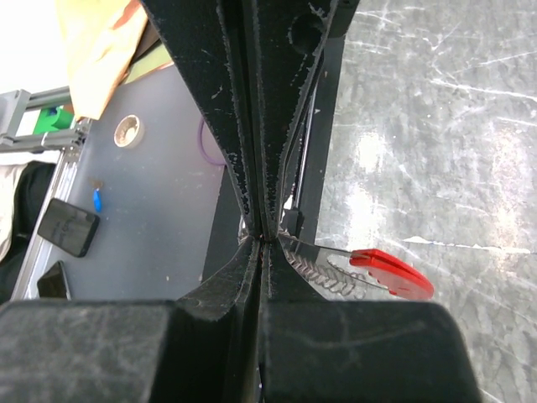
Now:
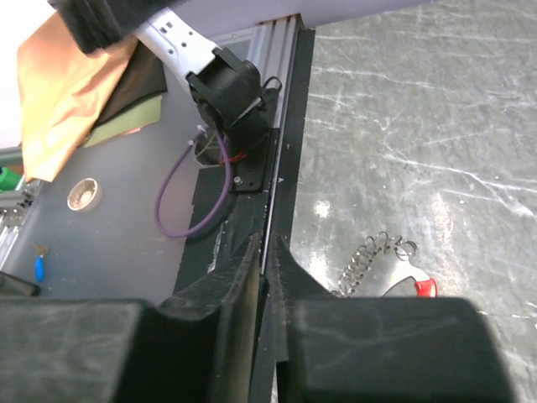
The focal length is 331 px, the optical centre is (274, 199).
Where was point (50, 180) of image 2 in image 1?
[97, 118]
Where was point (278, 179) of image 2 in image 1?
[315, 110]
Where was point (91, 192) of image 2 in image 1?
[134, 129]
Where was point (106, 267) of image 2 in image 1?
[152, 199]
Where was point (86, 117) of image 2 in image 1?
[124, 52]
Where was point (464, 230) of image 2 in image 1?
[516, 163]
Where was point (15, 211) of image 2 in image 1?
[71, 148]
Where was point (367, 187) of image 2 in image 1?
[409, 117]
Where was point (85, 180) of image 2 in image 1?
[128, 117]
